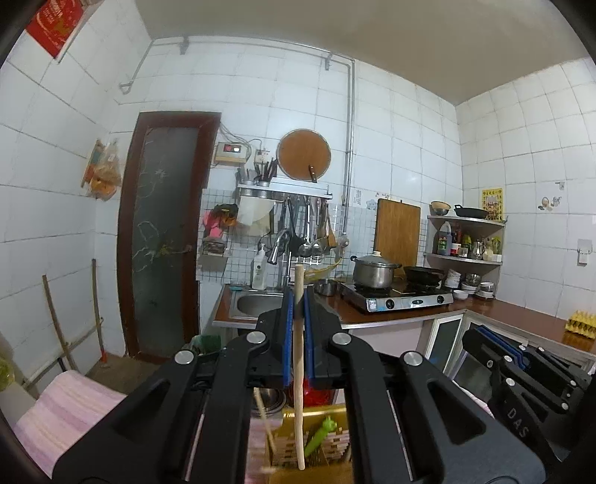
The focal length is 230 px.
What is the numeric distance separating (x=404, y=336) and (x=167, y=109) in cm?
215.7

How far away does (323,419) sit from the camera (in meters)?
0.242

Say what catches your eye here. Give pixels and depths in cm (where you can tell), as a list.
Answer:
- steel pot (374, 270): 120.5 cm
- steel sink (257, 303): 114.6 cm
- wooden stick (298, 372)
- pink striped cloth (63, 413)
- dark wooden door (160, 238): 134.2 cm
- brown counter (522, 317)

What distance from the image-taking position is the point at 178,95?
1270 mm

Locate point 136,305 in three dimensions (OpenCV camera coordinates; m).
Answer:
(-1.179, 0.498, 1.320)

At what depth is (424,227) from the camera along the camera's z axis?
176.1cm

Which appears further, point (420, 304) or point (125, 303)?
point (125, 303)

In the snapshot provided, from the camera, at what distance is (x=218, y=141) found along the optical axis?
1.364m

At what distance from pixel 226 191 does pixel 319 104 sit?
926 millimetres

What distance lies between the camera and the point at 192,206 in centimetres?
136.9

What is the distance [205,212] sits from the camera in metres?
1.373

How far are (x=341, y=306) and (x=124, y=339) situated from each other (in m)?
1.645

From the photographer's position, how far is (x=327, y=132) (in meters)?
1.528

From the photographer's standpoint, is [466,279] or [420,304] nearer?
[420,304]

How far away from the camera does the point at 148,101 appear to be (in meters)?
1.216

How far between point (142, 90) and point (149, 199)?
2.975ft

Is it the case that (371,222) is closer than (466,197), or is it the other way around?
(371,222)

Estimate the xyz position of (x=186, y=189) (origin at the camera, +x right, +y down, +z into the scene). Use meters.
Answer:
(-0.731, -0.313, 1.356)
